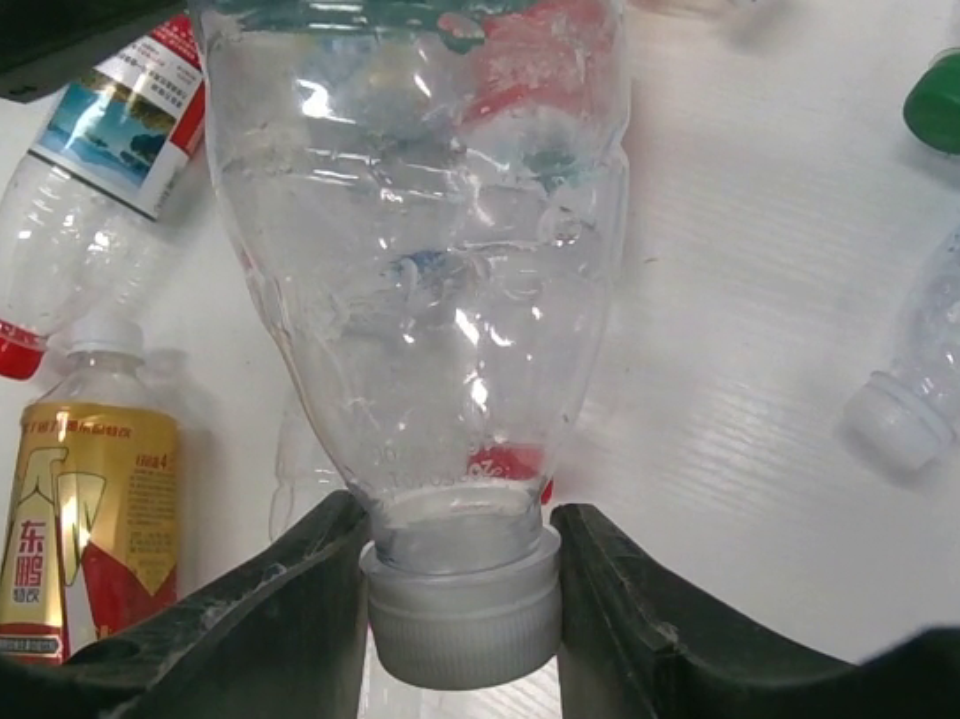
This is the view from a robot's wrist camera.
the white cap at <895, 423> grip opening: 3.1 cm
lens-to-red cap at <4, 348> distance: 36.3 cm
